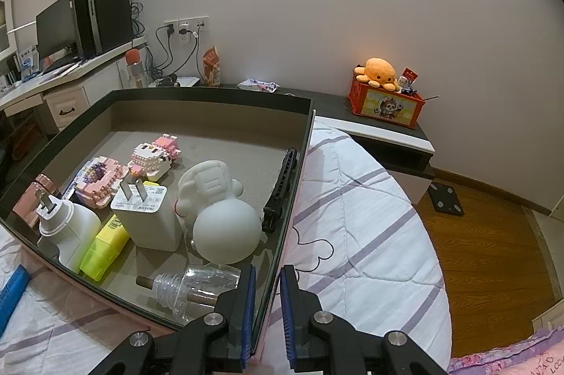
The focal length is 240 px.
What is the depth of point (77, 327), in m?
0.128
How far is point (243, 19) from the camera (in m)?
0.877
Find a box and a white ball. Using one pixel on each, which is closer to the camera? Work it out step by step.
Box: at (374, 103), depth ≈ 91.7 cm
White ball: at (227, 229), depth ≈ 14.5 cm
Compare the depths: 14.5 < 91.7
Answer: white ball
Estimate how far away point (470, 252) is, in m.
0.982
